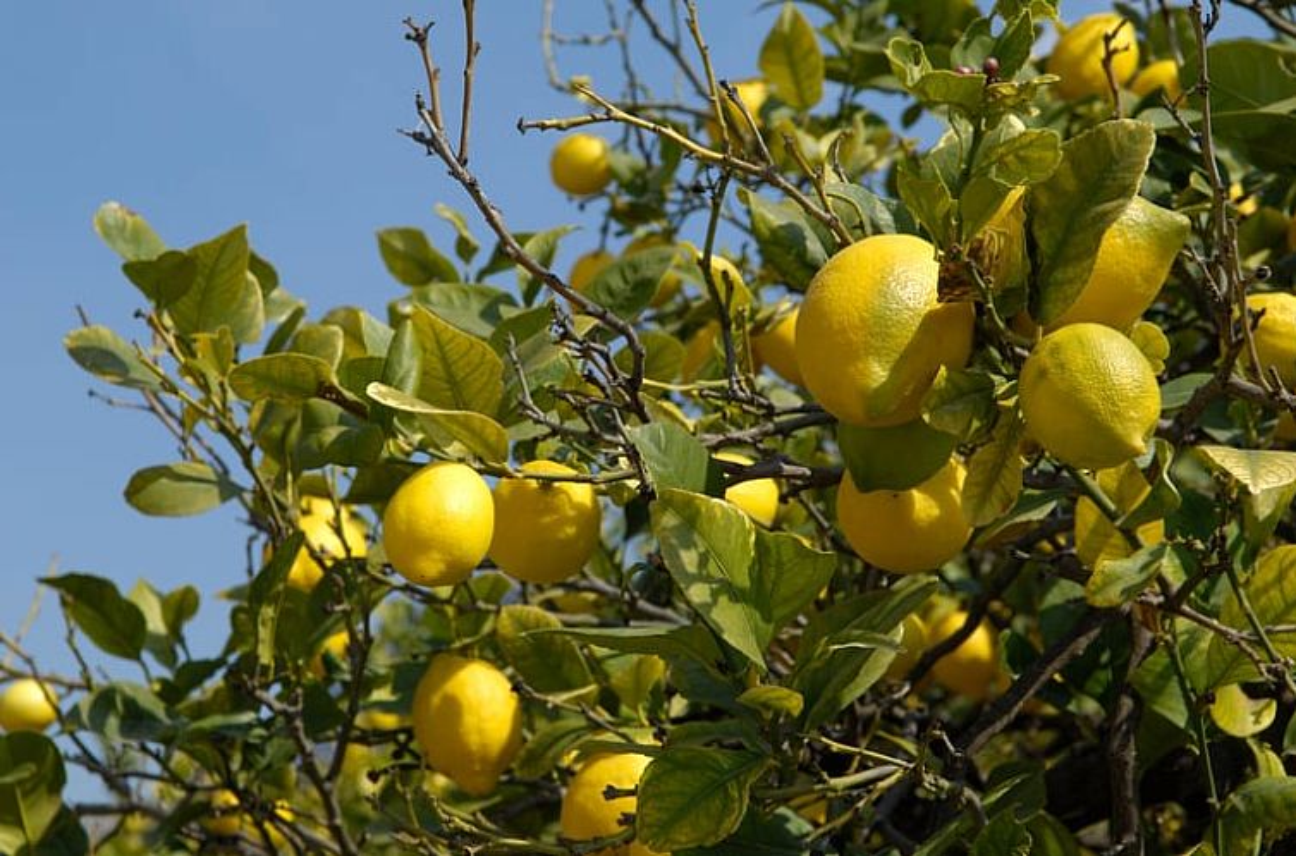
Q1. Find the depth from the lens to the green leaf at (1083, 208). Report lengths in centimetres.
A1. Its depth is about 96.1 centimetres.

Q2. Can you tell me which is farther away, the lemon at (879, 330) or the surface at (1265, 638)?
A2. Probably the surface at (1265, 638).

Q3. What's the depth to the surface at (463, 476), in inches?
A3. That's 44.7 inches.

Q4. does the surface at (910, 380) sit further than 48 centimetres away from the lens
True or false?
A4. True

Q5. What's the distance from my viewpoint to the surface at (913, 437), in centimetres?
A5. It's about 101.9 centimetres away.

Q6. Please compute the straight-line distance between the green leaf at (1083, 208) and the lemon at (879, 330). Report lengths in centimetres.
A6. Approximately 10.2 centimetres.

